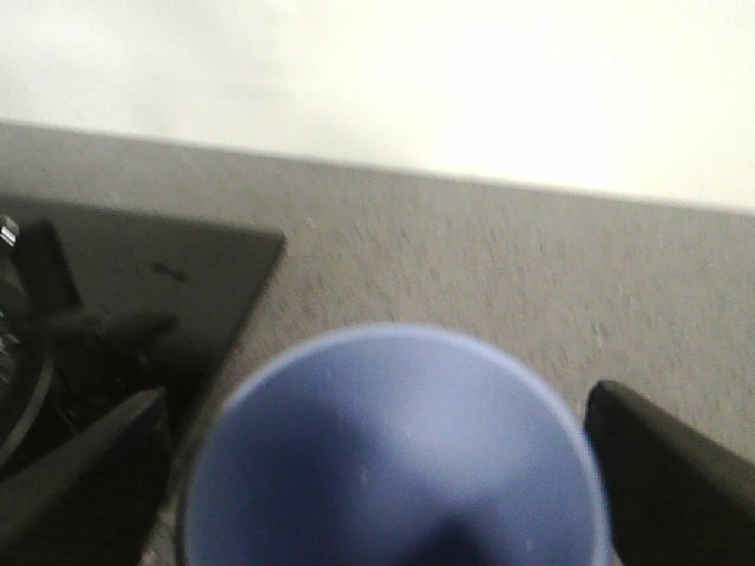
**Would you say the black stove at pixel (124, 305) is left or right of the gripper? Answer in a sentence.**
The lateral correction needed for the black stove at pixel (124, 305) is to the left.

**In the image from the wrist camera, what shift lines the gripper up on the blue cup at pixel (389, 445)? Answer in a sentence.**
The horizontal and vertical correction to target the blue cup at pixel (389, 445) is 0.001 m to the right and 0.011 m down.

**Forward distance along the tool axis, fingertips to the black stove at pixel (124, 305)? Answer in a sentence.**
Depth-wise, along the approach, the black stove at pixel (124, 305) lies in front of the fingers by 0.171 m.

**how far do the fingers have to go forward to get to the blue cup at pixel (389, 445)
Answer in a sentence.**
Along the tool axis, the blue cup at pixel (389, 445) sits beyond the tool tip by 0.008 m.

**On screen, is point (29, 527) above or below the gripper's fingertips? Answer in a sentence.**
In the picture, point (29, 527) is below the gripper's fingertips.

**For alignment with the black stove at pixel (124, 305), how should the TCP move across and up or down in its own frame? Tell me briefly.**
You'd move 0.128 m to the left and 0.048 m down.

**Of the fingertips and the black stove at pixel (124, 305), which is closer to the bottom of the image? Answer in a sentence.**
The fingertips are nearer the bottom of the image than the black stove at pixel (124, 305).

